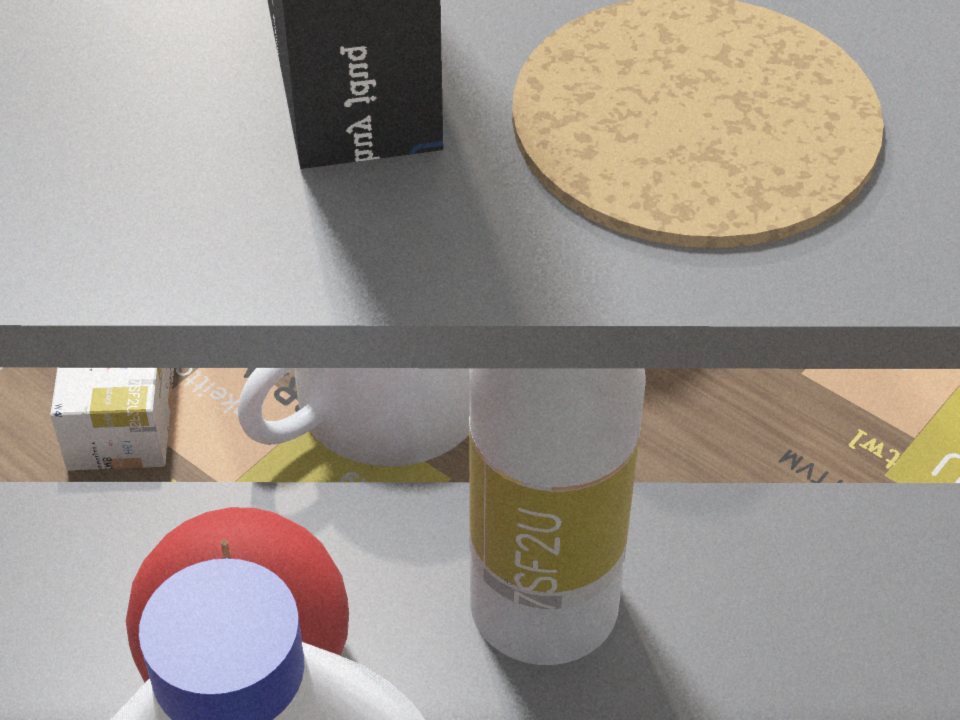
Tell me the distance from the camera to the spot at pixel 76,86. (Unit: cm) About 45.1 cm from the camera.
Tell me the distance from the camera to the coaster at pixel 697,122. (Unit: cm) About 43.6 cm from the camera.
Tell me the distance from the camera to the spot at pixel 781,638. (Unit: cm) About 65.8 cm from the camera.
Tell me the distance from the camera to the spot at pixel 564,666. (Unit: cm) About 64.9 cm from the camera.
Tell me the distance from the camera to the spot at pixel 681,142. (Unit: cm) About 43.1 cm from the camera.
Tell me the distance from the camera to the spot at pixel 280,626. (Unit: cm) About 31.6 cm from the camera.
